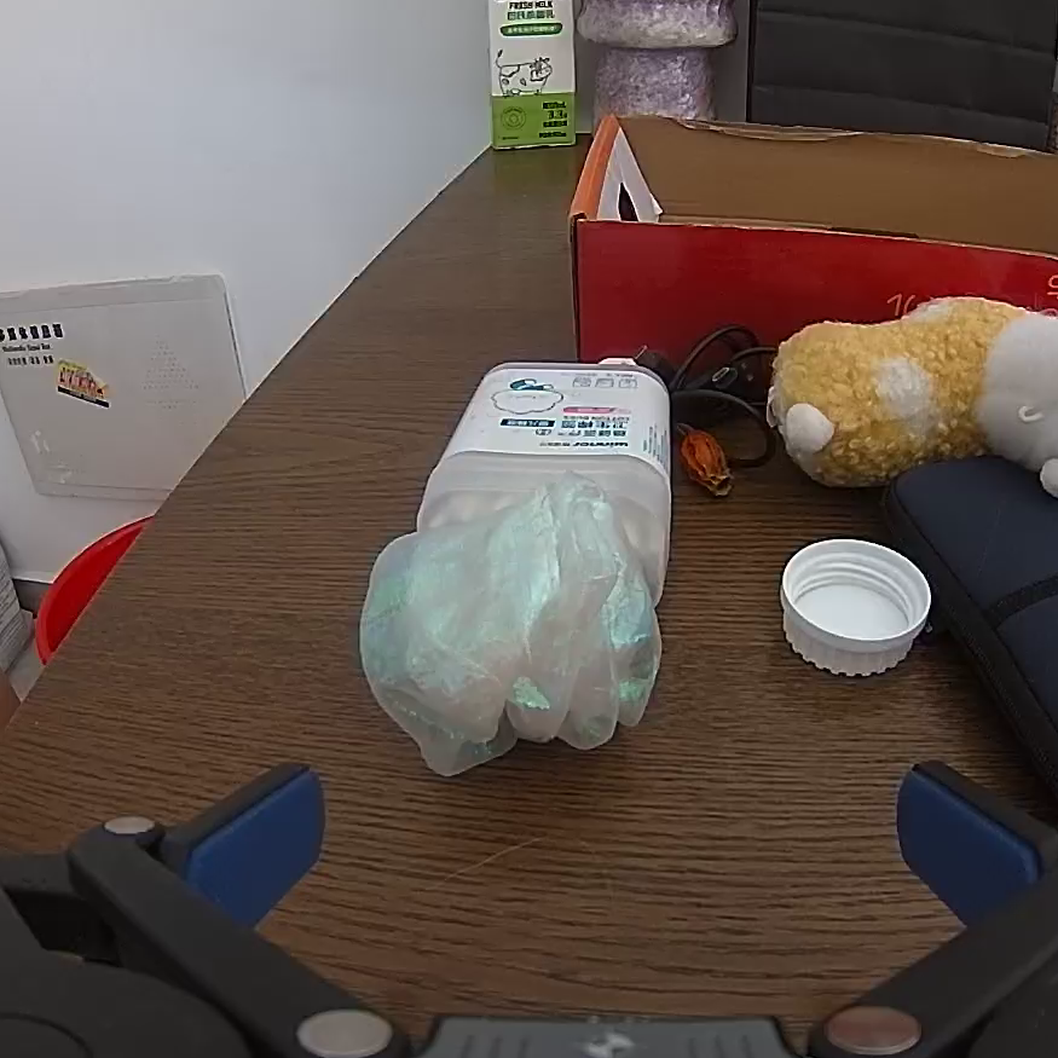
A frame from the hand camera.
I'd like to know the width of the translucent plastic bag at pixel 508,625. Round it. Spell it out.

Six centimetres

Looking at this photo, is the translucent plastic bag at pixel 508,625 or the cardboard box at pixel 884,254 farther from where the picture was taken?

The cardboard box

